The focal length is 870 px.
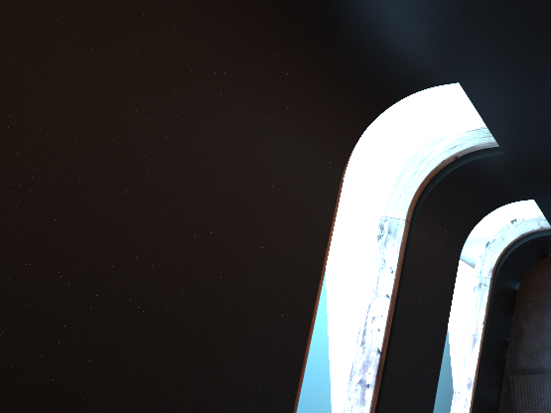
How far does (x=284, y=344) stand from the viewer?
162 inches

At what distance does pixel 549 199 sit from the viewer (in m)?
7.03

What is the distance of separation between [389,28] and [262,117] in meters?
0.68

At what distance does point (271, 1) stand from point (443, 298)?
4197mm

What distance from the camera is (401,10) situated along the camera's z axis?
348 cm

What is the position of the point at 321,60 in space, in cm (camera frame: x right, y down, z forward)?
(20, -63, 368)

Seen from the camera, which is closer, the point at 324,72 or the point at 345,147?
the point at 324,72

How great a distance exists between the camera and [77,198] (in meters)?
2.57

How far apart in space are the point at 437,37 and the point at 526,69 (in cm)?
66

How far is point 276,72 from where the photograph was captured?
3507 mm

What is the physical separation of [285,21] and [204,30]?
44 centimetres

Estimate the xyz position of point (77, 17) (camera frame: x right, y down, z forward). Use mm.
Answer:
(-555, -532, 2430)

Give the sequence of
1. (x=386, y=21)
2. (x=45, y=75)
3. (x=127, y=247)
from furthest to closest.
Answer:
(x=386, y=21)
(x=127, y=247)
(x=45, y=75)

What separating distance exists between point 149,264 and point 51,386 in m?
0.53

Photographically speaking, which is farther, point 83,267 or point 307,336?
point 307,336

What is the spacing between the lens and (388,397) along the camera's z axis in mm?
5839

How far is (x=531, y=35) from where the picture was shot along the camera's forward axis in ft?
12.3

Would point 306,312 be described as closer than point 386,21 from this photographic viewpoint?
No

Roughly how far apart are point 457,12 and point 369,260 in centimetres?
597

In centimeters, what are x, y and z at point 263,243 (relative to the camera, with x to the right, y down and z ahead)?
(-5, 15, 375)

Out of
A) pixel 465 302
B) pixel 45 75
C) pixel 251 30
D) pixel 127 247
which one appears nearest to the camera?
pixel 45 75

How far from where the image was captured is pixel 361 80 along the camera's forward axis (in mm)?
4039

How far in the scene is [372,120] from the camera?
445cm
